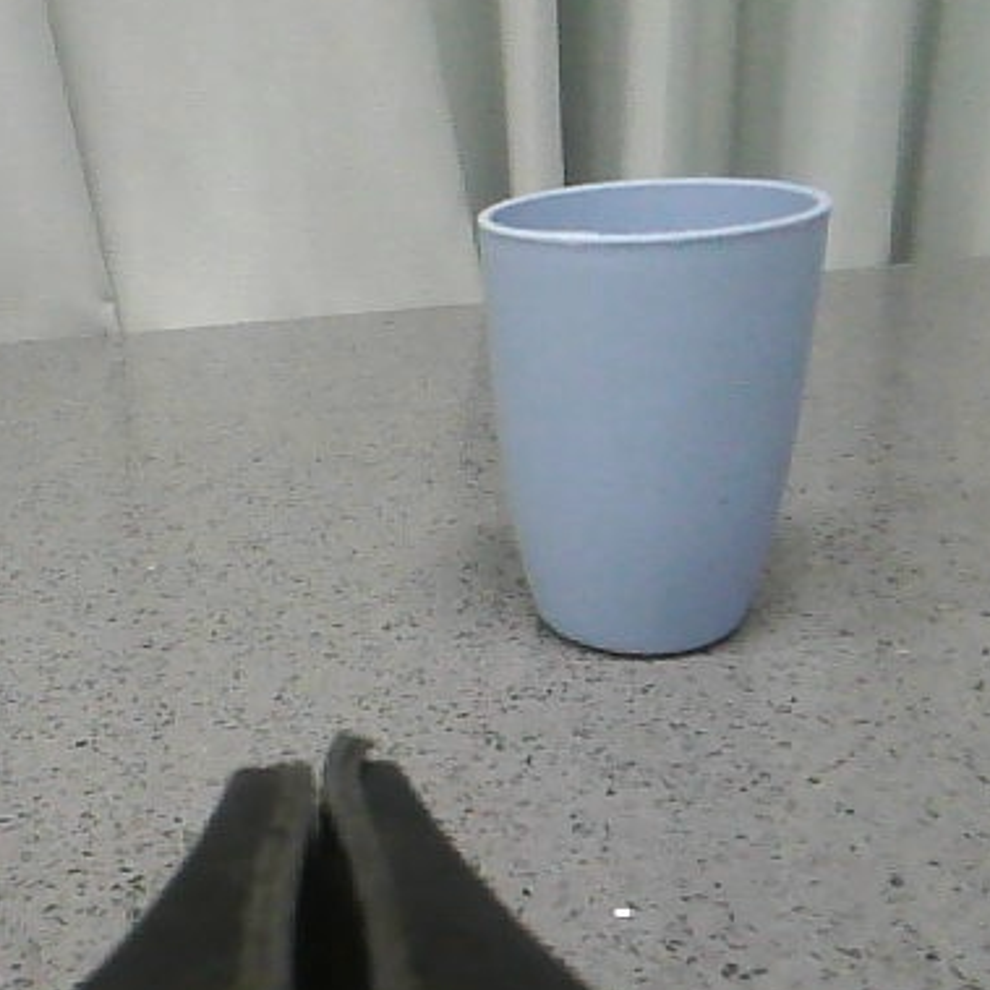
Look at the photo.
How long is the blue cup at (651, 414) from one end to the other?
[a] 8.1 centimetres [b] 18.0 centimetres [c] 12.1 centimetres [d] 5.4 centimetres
[c]
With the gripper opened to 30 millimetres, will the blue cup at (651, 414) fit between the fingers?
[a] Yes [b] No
[b]
